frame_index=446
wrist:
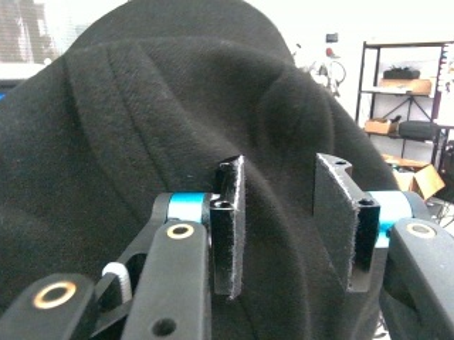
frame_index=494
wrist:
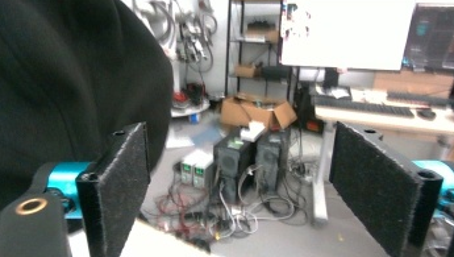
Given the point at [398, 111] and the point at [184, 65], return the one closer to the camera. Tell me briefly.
Closer: the point at [398, 111]

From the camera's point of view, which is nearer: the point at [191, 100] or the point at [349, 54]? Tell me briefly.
The point at [349, 54], I think.

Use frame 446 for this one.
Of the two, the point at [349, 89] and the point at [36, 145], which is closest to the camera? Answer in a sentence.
The point at [36, 145] is closer to the camera.

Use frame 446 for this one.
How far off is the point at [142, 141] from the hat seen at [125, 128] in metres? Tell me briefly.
Just about 0.01 m.

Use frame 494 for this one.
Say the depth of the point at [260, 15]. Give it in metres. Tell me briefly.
Close to 3.01 m.

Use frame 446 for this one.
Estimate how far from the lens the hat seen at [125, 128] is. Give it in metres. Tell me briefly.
0.14 m or so.

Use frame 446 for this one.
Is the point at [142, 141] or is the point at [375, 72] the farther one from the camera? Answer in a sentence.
The farther one is the point at [375, 72].

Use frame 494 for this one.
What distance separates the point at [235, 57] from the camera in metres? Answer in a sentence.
The depth is 3.28 m.

